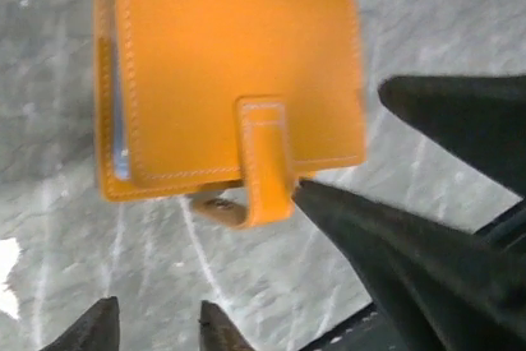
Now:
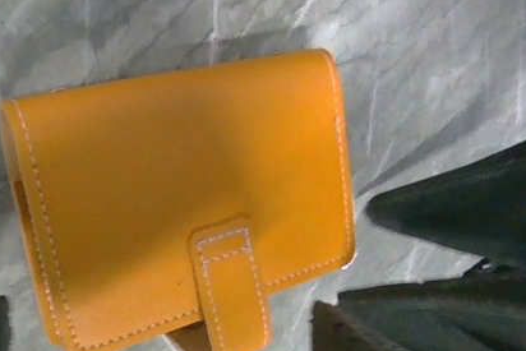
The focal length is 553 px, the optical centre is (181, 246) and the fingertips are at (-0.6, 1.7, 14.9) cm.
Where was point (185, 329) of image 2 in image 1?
[221, 199]
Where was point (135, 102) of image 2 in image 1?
out of view
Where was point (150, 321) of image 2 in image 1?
[200, 167]
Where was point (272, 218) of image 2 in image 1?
[302, 106]
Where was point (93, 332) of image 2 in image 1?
[153, 163]
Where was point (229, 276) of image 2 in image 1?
[265, 143]
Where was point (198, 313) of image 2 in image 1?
[238, 171]
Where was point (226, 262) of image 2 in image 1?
[264, 129]
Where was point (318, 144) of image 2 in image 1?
[341, 57]
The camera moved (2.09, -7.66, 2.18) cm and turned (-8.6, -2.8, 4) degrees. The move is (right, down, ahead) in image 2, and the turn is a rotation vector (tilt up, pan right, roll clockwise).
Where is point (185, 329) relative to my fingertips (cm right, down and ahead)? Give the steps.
Match in image 1: (221, 199)
Lens distortion: small
With the camera's turn undone = (221, 199) rotated by (8.6, 2.8, -4) degrees = (243, 110)
Shift in y = 110 - 329 = -219 px
Pixels from centre = 110 - 246 = -136 px
Depth = (focal length · move down - pixels from centre · move ahead) / shift = (553 · (-7.66) - (-136) · 2.18) / (-219) = (-4235.98 - (-296.48)) / (-219) = -3939.5 / (-219) = 18.0 cm
Right of the camera = (x - centre x) · depth / focal length = (185 - 181) · 18.0 / 553 = 0.1 cm
Down from the camera = (y - centre y) · depth / focal length = (329 - 246) · 18.0 / 553 = 2.7 cm
From the fingertips = (right, down, depth) - fingertips = (0.1, 2.7, 18.0) - (-0.6, 1.7, 14.9) = (0.7, 1.0, 3.1) cm
Between the fingers? no
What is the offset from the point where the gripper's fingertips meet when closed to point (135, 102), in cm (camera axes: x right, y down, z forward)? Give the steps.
Match in image 1: out of view, so can't triangulate
Estimated depth ≈ 14.5 cm
Right of the camera = (x - centre x) · depth / focal length = (135 - 181) · 14.5 / 553 = -1.2 cm
Down from the camera = (y - centre y) · depth / focal length = (102 - 246) · 14.5 / 553 = -3.8 cm
From the fingertips = (right, down, depth) - fingertips = (-1.2, -3.8, 14.5) - (-0.6, 1.7, 14.9) = (-0.6, -5.5, -0.4) cm
Between the fingers? no
